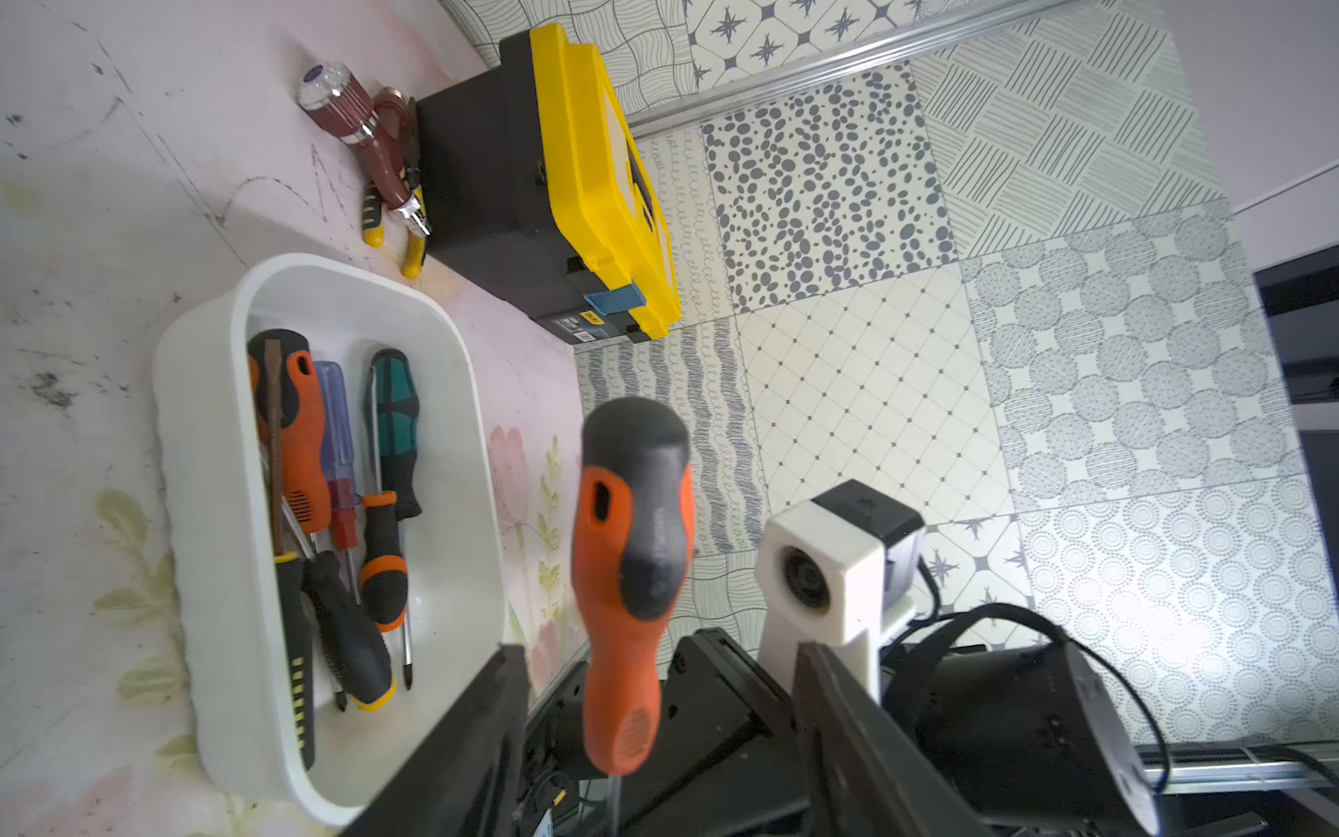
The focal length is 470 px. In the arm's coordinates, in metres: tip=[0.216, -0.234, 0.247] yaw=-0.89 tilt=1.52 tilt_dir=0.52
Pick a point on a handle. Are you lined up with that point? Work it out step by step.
Handle: pixel (630, 579)
Spot straight below the gripper: (632, 678)
Offset right in the image ≈ -0.019 m
Offset up in the image ≈ 0.008 m
Image right, in the arm's axes = (cos(yaw), sin(yaw)) = (cos(-0.89), sin(-0.89)) = (0.629, -0.777)
Image up, in the arm's axes = (-sin(yaw), cos(yaw)) = (0.777, 0.629)
Move = offset right × image right + offset up × image up = -0.019 × (0.629, -0.777) + 0.008 × (0.777, 0.629) = (-0.006, 0.020) m
New position = tip + move = (0.216, -0.234) + (-0.006, 0.020) = (0.210, -0.214) m
Distance to move = √((-0.006)² + 0.020²) = 0.021 m
Lined up (within 0.02 m)? 0.021 ≥ 0.02, so no
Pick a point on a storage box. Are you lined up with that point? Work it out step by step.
Storage box: pixel (217, 448)
Spot straight below the gripper: (632, 678)
Offset right in the image ≈ -0.030 m
Offset up in the image ≈ 0.096 m
Image right, in the arm's axes = (cos(yaw), sin(yaw)) = (cos(-0.89), sin(-0.89)) = (0.629, -0.777)
Image up, in the arm's axes = (-sin(yaw), cos(yaw)) = (0.777, 0.629)
Move = offset right × image right + offset up × image up = -0.030 × (0.629, -0.777) + 0.096 × (0.777, 0.629) = (0.056, 0.084) m
New position = tip + move = (0.216, -0.234) + (0.056, 0.084) = (0.272, -0.150) m
Distance to move = √(0.056² + 0.084²) = 0.101 m
Lined up (within 0.02 m)? 0.101 ≥ 0.02, so no
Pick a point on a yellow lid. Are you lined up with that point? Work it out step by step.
Yellow lid: pixel (565, 189)
Spot straight below the gripper: (632, 678)
Offset right in the image ≈ -0.029 m
Offset up in the image ≈ 0.347 m
Image right, in the arm's axes = (cos(yaw), sin(yaw)) = (cos(-0.89), sin(-0.89)) = (0.629, -0.777)
Image up, in the arm's axes = (-sin(yaw), cos(yaw)) = (0.777, 0.629)
Move = offset right × image right + offset up × image up = -0.029 × (0.629, -0.777) + 0.347 × (0.777, 0.629) = (0.251, 0.241) m
New position = tip + move = (0.216, -0.234) + (0.251, 0.241) = (0.467, 0.007) m
Distance to move = √(0.251² + 0.241²) = 0.348 m
Lined up (within 0.02 m)? 0.348 ≥ 0.02, so no
